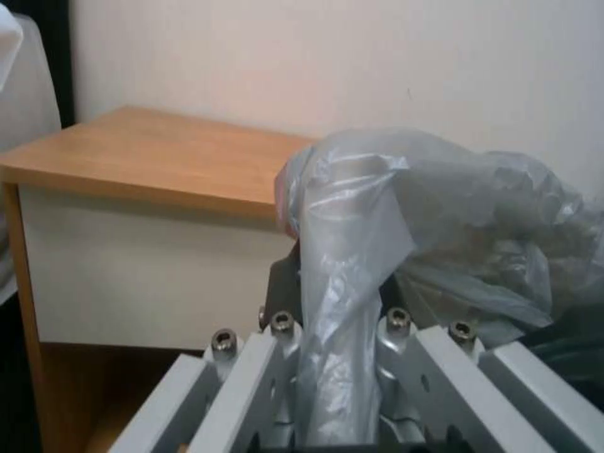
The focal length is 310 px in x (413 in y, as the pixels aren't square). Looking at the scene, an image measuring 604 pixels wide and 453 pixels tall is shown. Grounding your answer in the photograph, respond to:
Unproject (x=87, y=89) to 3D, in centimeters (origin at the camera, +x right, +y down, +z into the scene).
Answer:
(-40.4, -19.8, 57.3)

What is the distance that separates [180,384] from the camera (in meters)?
0.08

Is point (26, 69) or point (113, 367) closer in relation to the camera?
point (26, 69)

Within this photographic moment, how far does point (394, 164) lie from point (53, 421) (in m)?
0.49

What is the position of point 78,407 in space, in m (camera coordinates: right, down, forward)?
(-0.330, 0.196, 0.449)

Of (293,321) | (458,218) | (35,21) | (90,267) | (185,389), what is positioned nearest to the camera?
(185,389)

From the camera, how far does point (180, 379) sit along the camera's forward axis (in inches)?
3.21

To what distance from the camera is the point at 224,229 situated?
1.141ft

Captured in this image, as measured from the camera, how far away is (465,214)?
0.445 feet

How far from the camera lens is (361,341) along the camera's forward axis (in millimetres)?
102

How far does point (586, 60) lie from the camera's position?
709 millimetres

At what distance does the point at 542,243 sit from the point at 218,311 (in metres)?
0.33

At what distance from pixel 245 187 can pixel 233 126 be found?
0.29 metres

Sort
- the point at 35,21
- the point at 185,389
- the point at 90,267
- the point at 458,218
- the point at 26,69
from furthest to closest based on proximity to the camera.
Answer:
the point at 35,21, the point at 26,69, the point at 90,267, the point at 458,218, the point at 185,389

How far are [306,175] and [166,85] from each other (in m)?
0.56

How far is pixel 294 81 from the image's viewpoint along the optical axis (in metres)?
0.63

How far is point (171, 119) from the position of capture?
0.56m

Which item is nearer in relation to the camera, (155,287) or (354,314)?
(354,314)

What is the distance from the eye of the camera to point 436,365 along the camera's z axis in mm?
79

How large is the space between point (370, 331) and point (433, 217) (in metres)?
0.06

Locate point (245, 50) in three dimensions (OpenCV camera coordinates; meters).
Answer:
(-0.111, -0.261, 0.595)

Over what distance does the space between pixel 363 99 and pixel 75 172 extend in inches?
20.94

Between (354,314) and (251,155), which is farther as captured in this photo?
(251,155)
